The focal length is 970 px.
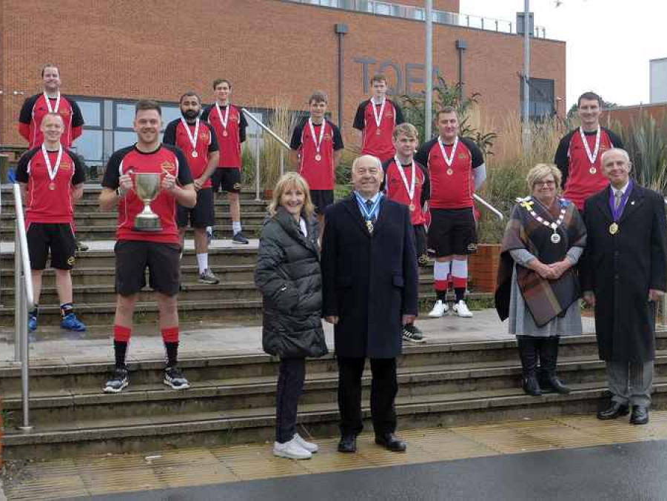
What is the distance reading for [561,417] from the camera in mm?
7614

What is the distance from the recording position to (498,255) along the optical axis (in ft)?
36.1

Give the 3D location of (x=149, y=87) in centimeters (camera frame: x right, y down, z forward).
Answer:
(-619, -548, 3270)

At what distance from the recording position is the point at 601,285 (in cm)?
760

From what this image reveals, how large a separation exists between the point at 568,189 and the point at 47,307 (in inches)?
192

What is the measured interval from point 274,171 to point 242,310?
593 cm

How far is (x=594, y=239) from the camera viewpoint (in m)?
7.63

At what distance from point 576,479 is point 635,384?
1949 millimetres

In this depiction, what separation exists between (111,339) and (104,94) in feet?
82.1

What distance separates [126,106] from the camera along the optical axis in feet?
104

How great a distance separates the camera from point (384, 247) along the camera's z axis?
21.1 feet

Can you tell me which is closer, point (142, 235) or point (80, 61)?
point (142, 235)

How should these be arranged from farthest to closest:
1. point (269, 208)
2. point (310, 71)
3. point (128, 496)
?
point (310, 71), point (269, 208), point (128, 496)

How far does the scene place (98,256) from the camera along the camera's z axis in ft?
32.4

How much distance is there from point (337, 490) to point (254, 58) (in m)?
31.3

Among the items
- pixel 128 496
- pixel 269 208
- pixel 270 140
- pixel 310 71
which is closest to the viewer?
pixel 128 496

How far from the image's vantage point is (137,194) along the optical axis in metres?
6.55

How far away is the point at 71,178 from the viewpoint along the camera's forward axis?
27.3 feet

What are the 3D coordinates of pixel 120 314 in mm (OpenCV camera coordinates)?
(-1476, 443, 6710)

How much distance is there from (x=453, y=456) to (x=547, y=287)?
176 cm

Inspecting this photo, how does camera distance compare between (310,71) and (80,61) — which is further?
(310,71)

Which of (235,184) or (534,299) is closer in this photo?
(534,299)

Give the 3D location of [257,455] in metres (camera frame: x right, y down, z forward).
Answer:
(-0.50, 1.34, 6.34)
